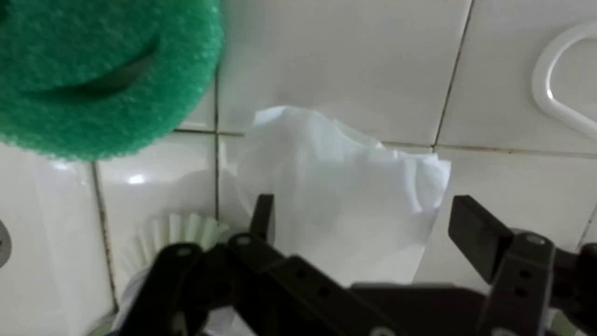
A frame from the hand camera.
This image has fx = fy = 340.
closer to camera: the green round scrubber at (139, 107) or the crumpled white sheet at (341, 204)?
Answer: Looking at the green round scrubber at (139, 107) and the crumpled white sheet at (341, 204), what sits nearer the lens is the green round scrubber.
distance camera pixel (450, 43)
Measure in mm. No need to be exact.
Answer: Looking through the camera, pixel (450, 43) is about 158 millimetres away.
What's the z-distance of pixel (396, 97) from the camera in mm? No need to be exact.
Answer: The camera is separated from pixel (396, 97) by 166 millimetres.
Which is closer to where the photo was taken from, pixel (86, 157) or the white tiled counter at (345, 56)?
Answer: Of pixel (86, 157) and the white tiled counter at (345, 56), the one in front from the camera's view is pixel (86, 157).
Less than 100 millimetres between the lens and pixel (269, 161)?
Answer: no
